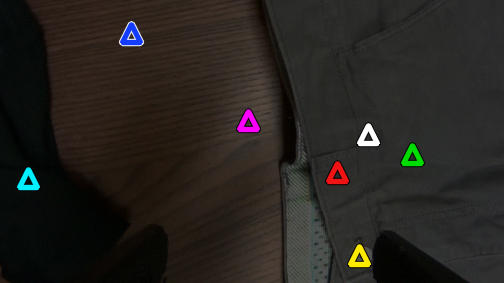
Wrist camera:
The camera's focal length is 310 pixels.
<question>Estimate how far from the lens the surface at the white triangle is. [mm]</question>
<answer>242 millimeters</answer>
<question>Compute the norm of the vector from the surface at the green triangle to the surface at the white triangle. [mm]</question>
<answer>43 millimeters</answer>
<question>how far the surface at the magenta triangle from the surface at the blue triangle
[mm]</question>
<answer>104 millimeters</answer>
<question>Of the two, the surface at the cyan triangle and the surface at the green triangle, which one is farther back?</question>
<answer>the surface at the green triangle</answer>
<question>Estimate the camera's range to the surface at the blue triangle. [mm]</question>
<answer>223 millimeters</answer>
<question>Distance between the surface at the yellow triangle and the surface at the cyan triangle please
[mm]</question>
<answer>244 millimeters</answer>
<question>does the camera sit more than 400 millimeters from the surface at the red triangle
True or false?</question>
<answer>false</answer>
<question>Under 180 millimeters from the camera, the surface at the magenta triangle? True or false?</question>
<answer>false</answer>
